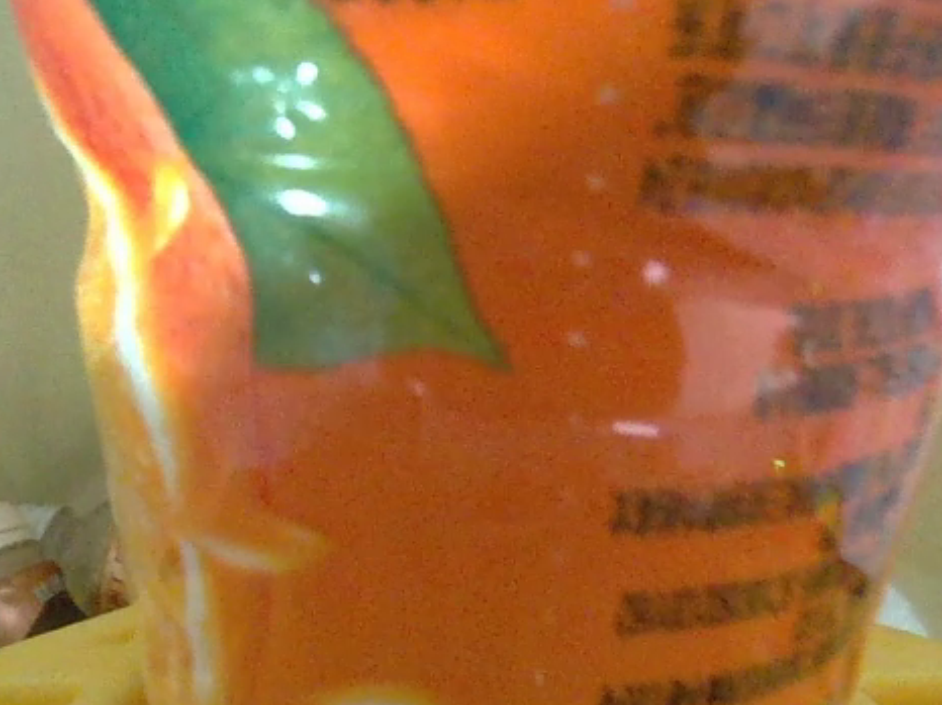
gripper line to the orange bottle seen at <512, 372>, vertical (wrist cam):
Up: 48 mm
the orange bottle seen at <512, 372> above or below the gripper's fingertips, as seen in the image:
Above
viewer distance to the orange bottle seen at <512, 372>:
51 mm
